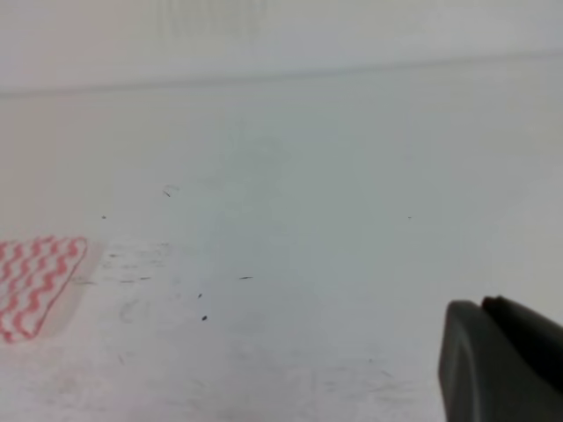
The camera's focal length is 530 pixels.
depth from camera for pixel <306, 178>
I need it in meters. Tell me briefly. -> The distance from the camera to pixel <306, 178> is 0.474 meters.
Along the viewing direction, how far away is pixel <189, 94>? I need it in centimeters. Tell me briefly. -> The z-distance from the camera to pixel <189, 94> is 66.3 centimeters.
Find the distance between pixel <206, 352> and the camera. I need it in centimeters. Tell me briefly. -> Looking through the camera, pixel <206, 352> is about 31.9 centimeters away.
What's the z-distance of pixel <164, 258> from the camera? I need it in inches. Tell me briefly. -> The camera sees pixel <164, 258> at a depth of 15.3 inches.
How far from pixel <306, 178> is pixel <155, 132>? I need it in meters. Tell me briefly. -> A string stretched from pixel <155, 132> to pixel <306, 178> would measure 0.196 meters.
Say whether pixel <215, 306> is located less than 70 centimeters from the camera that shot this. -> yes
